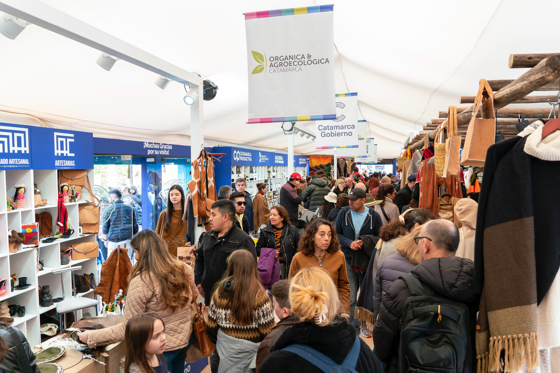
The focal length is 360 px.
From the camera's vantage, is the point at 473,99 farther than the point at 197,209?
No

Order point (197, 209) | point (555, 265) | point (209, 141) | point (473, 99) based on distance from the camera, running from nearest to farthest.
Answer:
point (555, 265) < point (473, 99) < point (197, 209) < point (209, 141)

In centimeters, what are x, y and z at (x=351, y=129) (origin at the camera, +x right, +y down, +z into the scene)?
(161, -127, 815)

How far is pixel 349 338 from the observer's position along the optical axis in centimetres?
139

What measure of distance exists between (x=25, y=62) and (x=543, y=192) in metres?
4.63

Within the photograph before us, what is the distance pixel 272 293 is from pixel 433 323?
85 centimetres

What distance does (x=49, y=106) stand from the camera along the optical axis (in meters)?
4.85

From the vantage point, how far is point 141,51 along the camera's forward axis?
3457 millimetres

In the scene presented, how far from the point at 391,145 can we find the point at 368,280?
1991 cm

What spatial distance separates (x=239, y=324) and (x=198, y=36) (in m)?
3.66

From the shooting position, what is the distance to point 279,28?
11.3ft

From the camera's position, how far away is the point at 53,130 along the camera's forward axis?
4.38m

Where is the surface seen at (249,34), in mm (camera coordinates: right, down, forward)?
(-290, -1460, 3492)

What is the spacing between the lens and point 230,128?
929 centimetres

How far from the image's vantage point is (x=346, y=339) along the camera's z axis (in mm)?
1381

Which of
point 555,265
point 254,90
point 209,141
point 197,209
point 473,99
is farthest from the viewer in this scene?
point 209,141

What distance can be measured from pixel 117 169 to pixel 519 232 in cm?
587

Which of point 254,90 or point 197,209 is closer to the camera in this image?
point 254,90

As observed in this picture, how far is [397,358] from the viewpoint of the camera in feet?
6.63

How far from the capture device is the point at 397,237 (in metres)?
3.19

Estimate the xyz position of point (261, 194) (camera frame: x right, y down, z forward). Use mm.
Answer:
(-429, 192, 8344)

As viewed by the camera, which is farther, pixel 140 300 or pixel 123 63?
pixel 123 63

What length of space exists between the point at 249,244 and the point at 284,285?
1203 millimetres
